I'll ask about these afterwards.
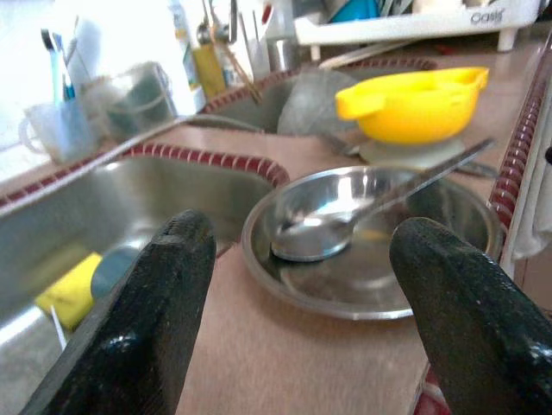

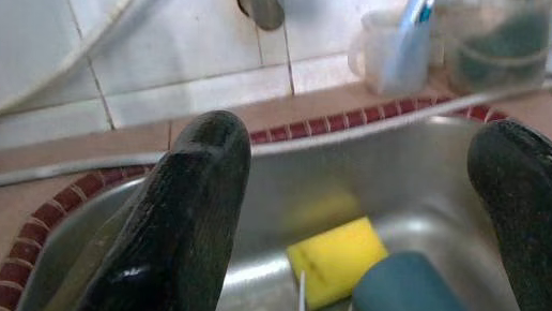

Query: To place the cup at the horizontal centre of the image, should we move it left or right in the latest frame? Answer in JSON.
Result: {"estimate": "left"}
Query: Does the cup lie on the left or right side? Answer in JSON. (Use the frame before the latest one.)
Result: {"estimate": "left"}
